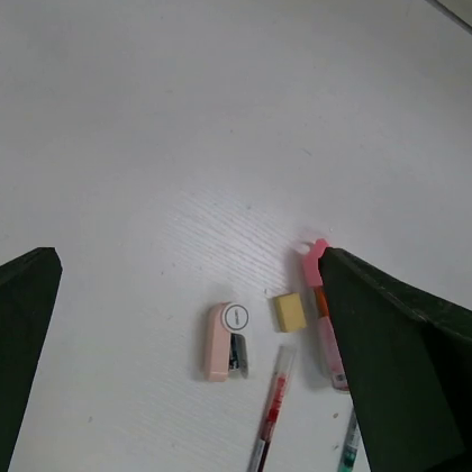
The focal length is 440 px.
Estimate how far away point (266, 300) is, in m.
0.403
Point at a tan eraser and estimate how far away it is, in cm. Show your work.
Position in the image: (289, 308)
Opposite edges: (286, 294), (294, 330)
Size in pixels = sqrt((294 - 286)^2 + (330 - 294)^2) = 37 px
Real size: about 3.3 cm
Distance = focal length * real size / size in pixels = 440 * 3.3 / 37 = 39.2 cm
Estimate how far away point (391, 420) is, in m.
0.096
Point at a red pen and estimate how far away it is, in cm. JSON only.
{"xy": [284, 364], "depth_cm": 39.5}
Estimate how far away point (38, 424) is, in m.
0.332
